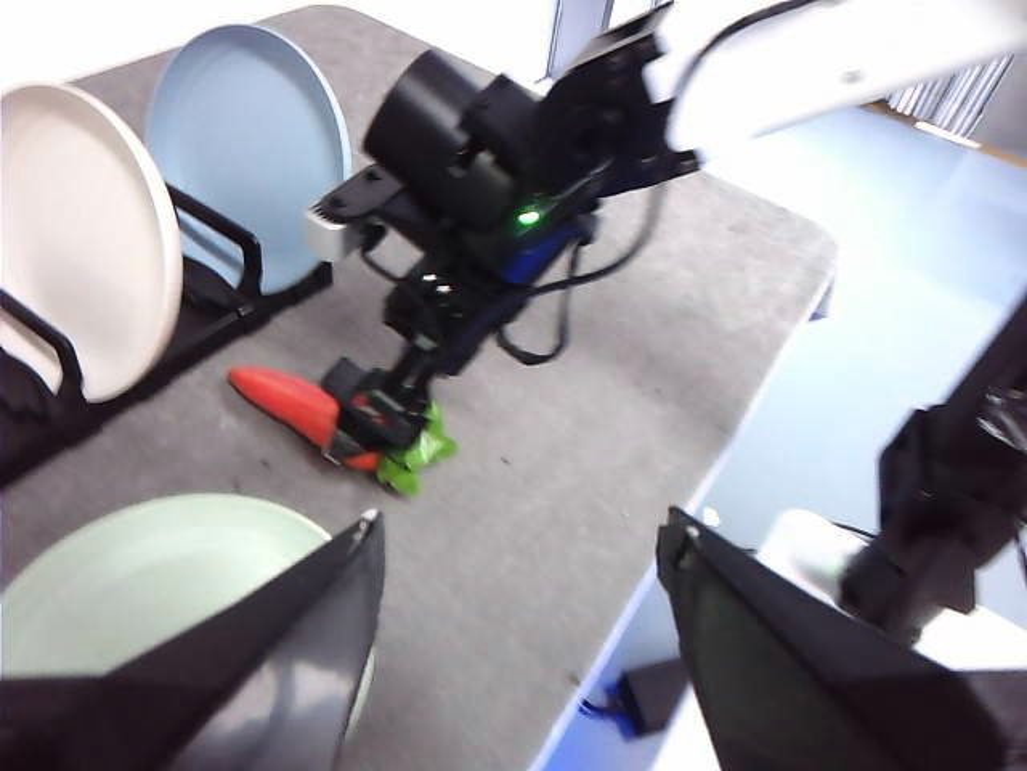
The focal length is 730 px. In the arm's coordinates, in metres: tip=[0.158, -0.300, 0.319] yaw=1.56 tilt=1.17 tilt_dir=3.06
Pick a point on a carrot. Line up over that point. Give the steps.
Carrot: pixel (291, 405)
Going straight down, the gripper lands: below the picture
Offset right in the picture ~ -0.120 m
Offset up in the picture ~ 0.275 m
Picture right, in the arm's axes = (cos(yaw), sin(yaw)) = (cos(1.56), sin(1.56)) = (0.011, 1.000)
Picture up, in the arm's axes = (-sin(yaw), cos(yaw)) = (-1.000, 0.011)
Move = offset right * picture right + offset up * picture up = -0.120 * (0.011, 1.000) + 0.275 * (-1.000, 0.011) = (-0.276, -0.117) m
New position = tip + move = (0.158, -0.300) + (-0.276, -0.117) = (-0.118, -0.417) m
Length of the move = sqrt((-0.276)**2 + (-0.117)**2) = 0.300 m
Lined up to begin with (within 0.02 m)? 0.300 >= 0.02, so no
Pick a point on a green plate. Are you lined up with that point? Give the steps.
Green plate: pixel (143, 595)
Going straight down, the gripper lands: below the picture
Offset right in the picture ~ -0.173 m
Offset up in the picture ~ 0.141 m
Picture right, in the arm's axes = (cos(yaw), sin(yaw)) = (cos(1.56), sin(1.56)) = (0.011, 1.000)
Picture up, in the arm's axes = (-sin(yaw), cos(yaw)) = (-1.000, 0.011)
Move = offset right * picture right + offset up * picture up = -0.173 * (0.011, 1.000) + 0.141 * (-1.000, 0.011) = (-0.143, -0.171) m
New position = tip + move = (0.158, -0.300) + (-0.143, -0.171) = (0.015, -0.471) m
Length of the move = sqrt((-0.143)**2 + (-0.171)**2) = 0.223 m
Lined up (within 0.02 m)? 0.223 >= 0.02, so no
